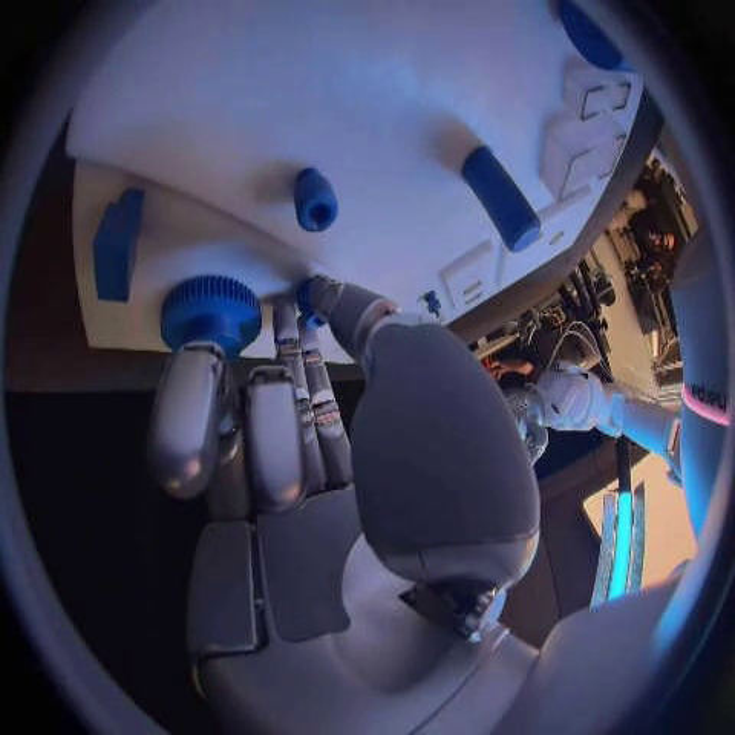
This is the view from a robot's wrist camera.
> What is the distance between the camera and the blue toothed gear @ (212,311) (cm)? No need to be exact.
That's 8 centimeters.
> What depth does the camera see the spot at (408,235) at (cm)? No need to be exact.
10 centimeters.
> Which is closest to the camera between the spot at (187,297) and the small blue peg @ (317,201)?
The small blue peg @ (317,201) is in front.
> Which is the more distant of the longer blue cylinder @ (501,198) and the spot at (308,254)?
The spot at (308,254).
